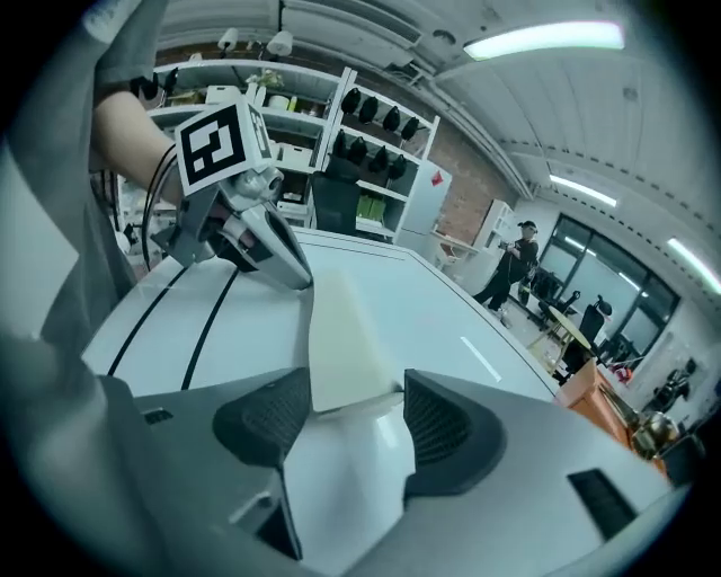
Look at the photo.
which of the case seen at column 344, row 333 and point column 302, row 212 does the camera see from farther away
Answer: point column 302, row 212
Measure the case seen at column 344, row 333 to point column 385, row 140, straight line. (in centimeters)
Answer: 261.3 cm
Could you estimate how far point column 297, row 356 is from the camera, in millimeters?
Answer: 135 mm
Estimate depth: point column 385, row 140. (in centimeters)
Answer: 182.5 cm
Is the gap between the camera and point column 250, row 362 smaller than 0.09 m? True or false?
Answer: false
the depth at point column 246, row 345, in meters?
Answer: 0.127 m
